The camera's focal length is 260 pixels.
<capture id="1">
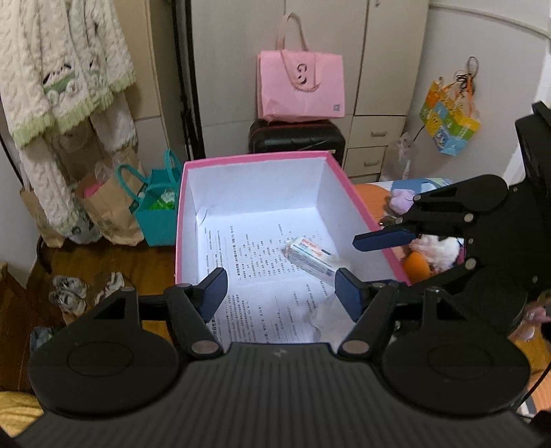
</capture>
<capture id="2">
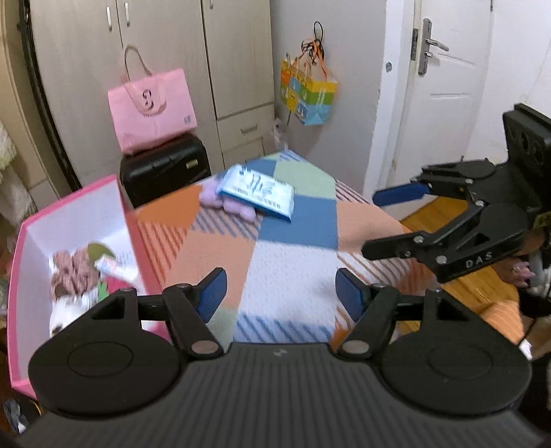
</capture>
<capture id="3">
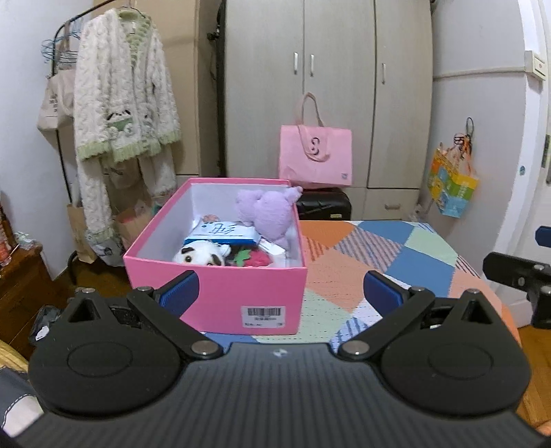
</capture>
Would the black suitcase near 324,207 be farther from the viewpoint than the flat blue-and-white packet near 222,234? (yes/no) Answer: yes
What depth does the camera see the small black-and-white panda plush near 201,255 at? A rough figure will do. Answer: 34cm
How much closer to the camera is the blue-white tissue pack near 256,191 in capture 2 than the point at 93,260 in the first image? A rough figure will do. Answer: 64cm
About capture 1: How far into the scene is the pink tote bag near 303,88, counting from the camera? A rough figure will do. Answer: 85cm
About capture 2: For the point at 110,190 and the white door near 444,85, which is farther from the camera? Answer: the white door near 444,85
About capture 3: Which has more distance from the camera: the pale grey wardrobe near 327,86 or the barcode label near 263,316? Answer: the pale grey wardrobe
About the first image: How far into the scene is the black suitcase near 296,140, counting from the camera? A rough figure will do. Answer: 90cm
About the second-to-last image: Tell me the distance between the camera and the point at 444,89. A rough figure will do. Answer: 84cm
